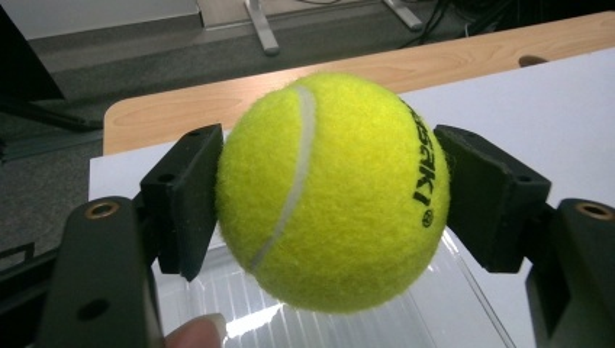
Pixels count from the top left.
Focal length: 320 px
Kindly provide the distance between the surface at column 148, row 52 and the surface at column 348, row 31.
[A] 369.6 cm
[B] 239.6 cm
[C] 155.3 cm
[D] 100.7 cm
[D] 100.7 cm
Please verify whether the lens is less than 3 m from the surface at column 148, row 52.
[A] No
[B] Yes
[B] Yes
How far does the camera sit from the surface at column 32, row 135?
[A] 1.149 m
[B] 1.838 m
[A] 1.149 m
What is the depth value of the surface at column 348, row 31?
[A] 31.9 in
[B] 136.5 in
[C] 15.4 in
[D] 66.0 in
[D] 66.0 in
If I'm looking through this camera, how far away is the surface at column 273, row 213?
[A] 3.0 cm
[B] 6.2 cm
[B] 6.2 cm
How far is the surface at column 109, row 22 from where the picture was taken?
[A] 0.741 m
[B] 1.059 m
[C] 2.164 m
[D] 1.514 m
[D] 1.514 m
